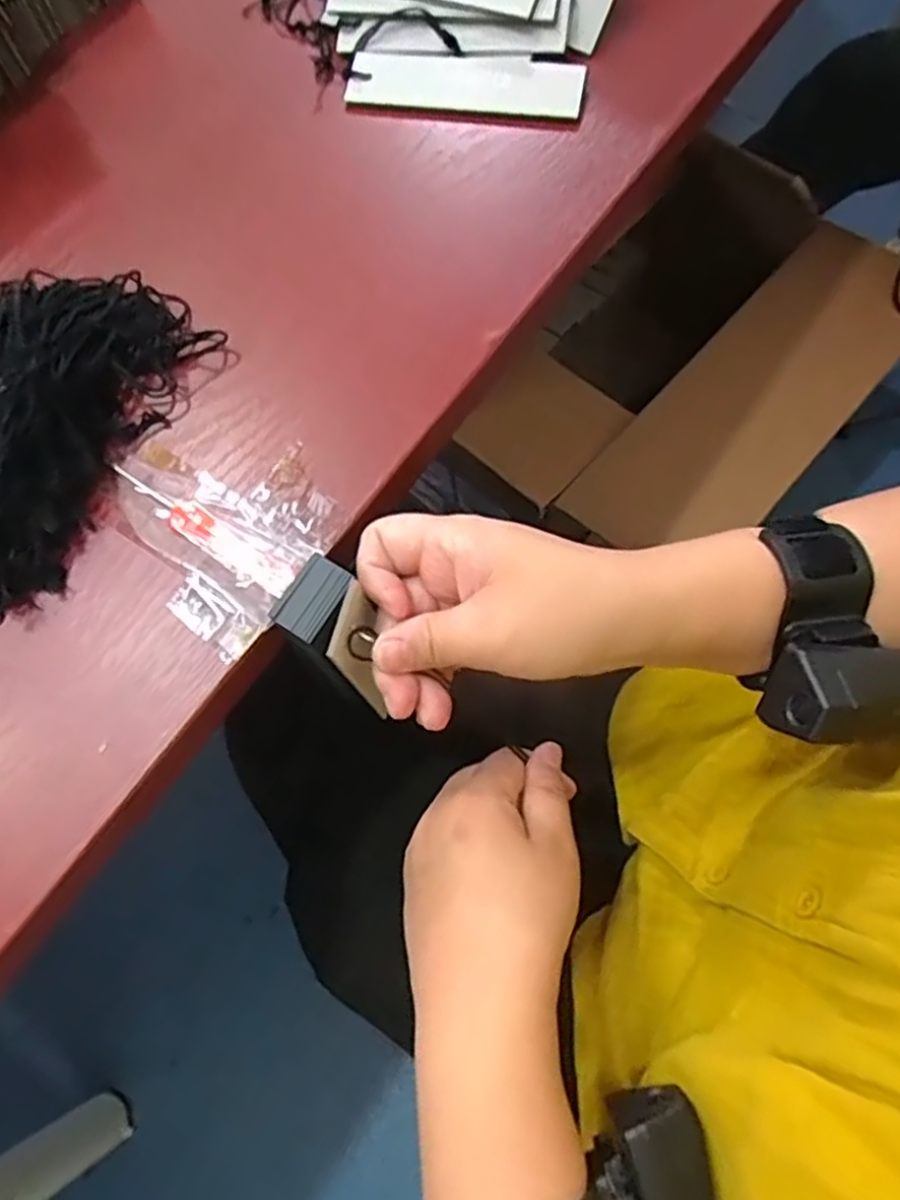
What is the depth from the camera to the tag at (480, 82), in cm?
39.2
